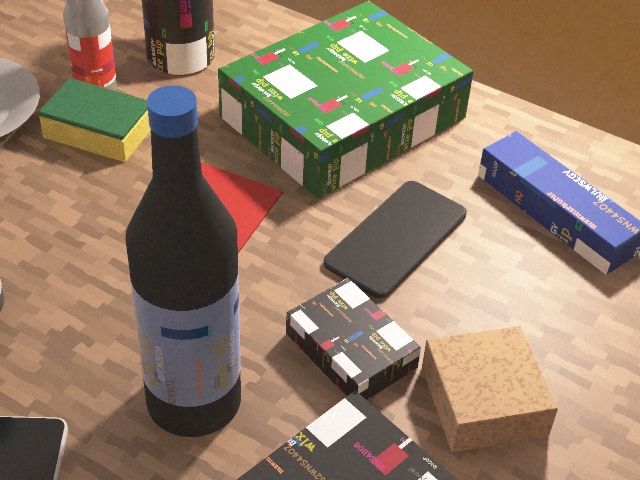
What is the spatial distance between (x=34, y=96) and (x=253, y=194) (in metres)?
0.257

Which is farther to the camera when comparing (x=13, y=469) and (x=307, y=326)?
(x=307, y=326)

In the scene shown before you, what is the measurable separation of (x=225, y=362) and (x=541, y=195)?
369 mm

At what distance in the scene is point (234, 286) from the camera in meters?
0.763

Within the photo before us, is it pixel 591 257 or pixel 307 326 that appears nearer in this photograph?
pixel 307 326

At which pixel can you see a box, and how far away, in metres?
(343, 96), 1.058 metres

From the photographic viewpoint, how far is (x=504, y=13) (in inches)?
115.20

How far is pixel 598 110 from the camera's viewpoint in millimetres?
2647

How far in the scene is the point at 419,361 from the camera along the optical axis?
2.988ft

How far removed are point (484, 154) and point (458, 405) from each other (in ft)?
1.008

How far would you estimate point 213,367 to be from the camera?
0.797 m

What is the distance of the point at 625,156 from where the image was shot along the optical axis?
3.629ft

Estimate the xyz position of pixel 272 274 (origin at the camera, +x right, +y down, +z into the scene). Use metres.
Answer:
(-0.042, 0.031, 0.974)

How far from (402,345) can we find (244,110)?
1.052ft

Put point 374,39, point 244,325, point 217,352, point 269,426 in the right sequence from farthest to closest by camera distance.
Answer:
1. point 374,39
2. point 244,325
3. point 269,426
4. point 217,352

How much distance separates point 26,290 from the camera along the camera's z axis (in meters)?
0.949

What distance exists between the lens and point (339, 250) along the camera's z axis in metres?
0.986

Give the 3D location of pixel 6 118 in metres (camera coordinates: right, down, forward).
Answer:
(-0.317, -0.123, 1.104)
